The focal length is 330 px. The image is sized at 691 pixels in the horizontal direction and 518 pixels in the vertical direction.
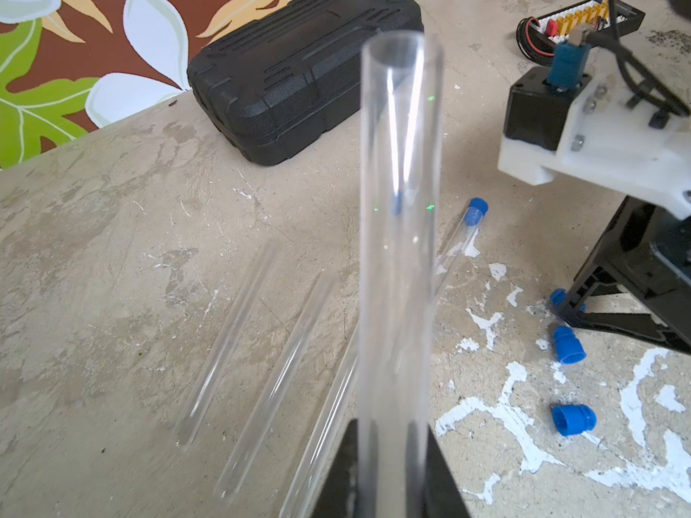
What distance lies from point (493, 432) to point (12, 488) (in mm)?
309

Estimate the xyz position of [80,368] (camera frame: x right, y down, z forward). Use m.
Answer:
(-0.197, 0.078, 0.277)

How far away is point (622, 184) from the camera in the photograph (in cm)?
13.0

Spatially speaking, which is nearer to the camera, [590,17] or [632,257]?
[632,257]

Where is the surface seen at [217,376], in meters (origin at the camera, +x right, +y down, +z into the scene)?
(-0.089, 0.079, 0.252)

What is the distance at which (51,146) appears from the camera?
1.489 feet

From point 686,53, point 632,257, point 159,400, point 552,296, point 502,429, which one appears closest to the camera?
point 632,257

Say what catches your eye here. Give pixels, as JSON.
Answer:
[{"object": "test tube", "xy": [400, 169]}]

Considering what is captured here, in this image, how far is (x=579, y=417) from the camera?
17.8cm

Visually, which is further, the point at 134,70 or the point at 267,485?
the point at 134,70

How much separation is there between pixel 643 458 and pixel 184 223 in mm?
391

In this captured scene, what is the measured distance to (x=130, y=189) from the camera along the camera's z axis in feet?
1.228

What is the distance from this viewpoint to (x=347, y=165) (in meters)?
0.336

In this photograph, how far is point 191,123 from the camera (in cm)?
41.9

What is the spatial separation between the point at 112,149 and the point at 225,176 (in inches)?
6.25

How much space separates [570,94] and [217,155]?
0.342 meters

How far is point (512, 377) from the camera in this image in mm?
209

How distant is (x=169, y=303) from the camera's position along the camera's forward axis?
292 mm
